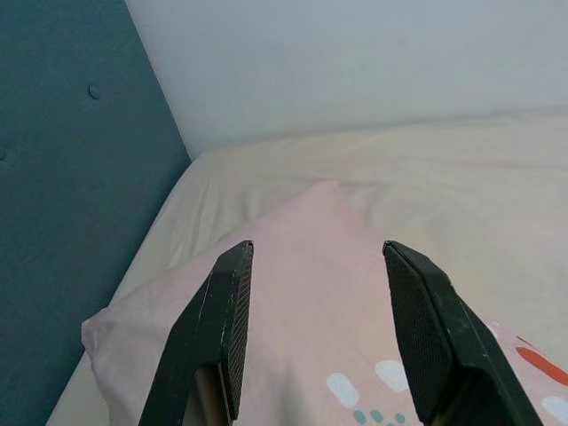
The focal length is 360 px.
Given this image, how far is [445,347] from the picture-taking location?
0.229 feet

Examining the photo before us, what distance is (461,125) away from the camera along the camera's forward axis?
802 mm

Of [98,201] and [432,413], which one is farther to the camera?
[98,201]

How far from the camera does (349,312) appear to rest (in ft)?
0.930

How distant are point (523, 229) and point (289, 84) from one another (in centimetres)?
52.9

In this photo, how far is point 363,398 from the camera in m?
0.228

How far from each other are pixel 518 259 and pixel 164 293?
17.82 inches

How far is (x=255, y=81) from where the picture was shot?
2.618 feet

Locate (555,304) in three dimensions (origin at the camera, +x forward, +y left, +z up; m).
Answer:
(0.424, -0.318, -0.114)

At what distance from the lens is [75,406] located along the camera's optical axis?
43.3cm

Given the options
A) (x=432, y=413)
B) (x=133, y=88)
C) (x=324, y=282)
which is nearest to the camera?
(x=432, y=413)

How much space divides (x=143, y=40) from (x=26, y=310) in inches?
22.81

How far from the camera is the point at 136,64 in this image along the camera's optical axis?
28.73 inches

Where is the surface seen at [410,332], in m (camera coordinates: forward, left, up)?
(0.090, -0.031, -0.031)

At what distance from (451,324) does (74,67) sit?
65.9 cm

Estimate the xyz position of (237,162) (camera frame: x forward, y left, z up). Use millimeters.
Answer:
(805, 107, 101)

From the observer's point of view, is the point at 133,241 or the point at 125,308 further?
the point at 133,241

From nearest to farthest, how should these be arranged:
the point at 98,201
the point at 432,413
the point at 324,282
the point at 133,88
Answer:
1. the point at 432,413
2. the point at 324,282
3. the point at 98,201
4. the point at 133,88

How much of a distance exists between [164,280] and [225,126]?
0.558 metres

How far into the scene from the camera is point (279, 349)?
10.47 inches

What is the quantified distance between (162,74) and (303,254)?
25.15 inches

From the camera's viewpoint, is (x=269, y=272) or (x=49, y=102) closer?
(x=269, y=272)

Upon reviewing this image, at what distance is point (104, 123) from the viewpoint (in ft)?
2.030
